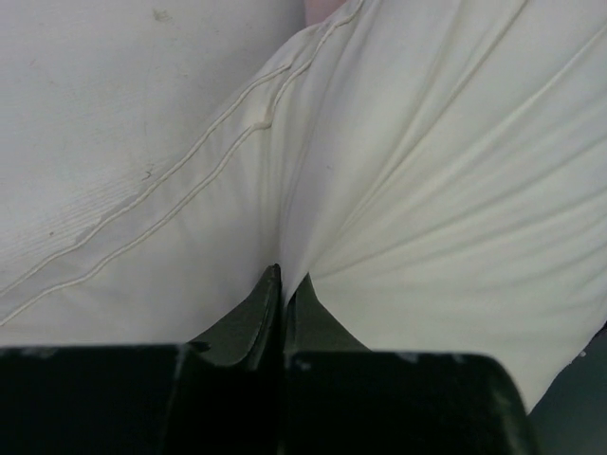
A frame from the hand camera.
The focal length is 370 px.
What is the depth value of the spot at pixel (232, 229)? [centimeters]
31.4 cm
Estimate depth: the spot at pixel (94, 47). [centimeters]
37.4 cm
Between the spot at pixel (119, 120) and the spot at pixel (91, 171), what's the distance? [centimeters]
5.9 cm
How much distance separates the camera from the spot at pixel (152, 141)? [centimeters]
38.9 cm
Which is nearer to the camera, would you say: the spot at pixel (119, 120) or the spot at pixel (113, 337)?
the spot at pixel (113, 337)
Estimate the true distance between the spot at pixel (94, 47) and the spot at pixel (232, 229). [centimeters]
24.5 cm
